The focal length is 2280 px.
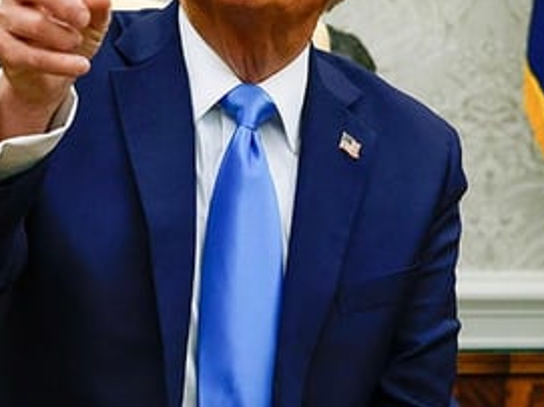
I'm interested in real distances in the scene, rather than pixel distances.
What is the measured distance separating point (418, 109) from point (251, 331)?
1.34 ft

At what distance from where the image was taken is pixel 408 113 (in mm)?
2696

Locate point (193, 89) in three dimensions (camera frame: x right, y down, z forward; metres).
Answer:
(-0.09, -0.13, 2.57)

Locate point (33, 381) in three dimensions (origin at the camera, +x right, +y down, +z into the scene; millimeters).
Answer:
(-255, 191, 2446)

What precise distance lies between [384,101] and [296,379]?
0.41m

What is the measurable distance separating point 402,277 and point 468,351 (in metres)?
1.80

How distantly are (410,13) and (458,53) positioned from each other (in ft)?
0.46

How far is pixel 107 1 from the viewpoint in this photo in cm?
213

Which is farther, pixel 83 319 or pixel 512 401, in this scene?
pixel 512 401

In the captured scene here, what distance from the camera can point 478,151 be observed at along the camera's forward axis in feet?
16.8

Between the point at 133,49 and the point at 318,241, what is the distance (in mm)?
309

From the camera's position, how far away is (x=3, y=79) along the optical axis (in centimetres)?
221

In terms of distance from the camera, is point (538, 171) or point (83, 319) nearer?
point (83, 319)

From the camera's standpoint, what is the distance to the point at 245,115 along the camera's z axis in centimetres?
256

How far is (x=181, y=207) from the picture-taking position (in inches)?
96.2

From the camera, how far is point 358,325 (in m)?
2.51

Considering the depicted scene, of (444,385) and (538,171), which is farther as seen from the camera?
(538,171)

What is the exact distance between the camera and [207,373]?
2.46 metres

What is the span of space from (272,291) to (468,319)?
2.60 m

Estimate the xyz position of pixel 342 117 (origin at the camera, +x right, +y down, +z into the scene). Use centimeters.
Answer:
(8, -10, 260)

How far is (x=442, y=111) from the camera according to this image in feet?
16.7
